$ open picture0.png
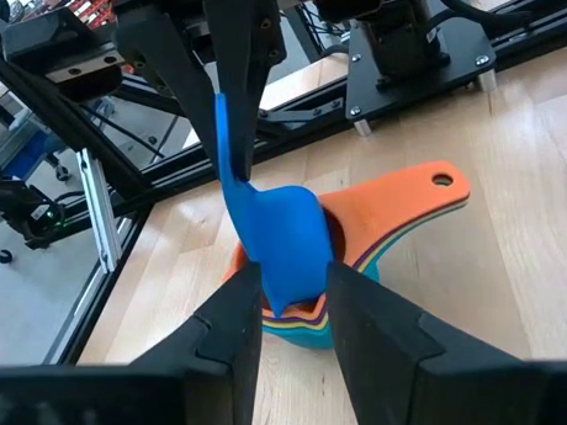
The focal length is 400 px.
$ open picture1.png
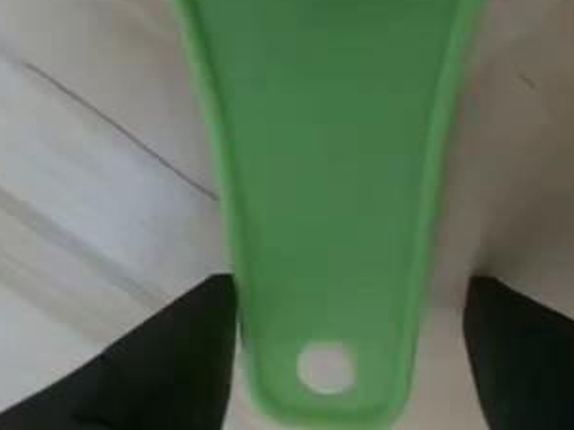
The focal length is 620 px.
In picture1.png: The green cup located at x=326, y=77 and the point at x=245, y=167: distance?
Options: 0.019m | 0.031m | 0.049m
0.019m
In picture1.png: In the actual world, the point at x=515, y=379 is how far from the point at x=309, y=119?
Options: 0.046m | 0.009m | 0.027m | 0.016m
0.046m
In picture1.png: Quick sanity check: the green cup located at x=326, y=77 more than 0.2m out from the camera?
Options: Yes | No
No
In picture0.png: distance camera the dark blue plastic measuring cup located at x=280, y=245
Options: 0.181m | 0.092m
0.181m
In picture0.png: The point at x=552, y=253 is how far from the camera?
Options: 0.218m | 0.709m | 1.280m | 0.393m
0.218m
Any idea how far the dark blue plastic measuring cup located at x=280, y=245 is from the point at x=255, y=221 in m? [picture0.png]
0.017m
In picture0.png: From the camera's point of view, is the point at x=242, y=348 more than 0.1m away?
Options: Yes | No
No
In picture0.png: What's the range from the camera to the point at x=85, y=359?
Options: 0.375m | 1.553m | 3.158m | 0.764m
0.375m
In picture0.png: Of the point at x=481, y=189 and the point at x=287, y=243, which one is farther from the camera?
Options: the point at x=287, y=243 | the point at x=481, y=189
the point at x=481, y=189
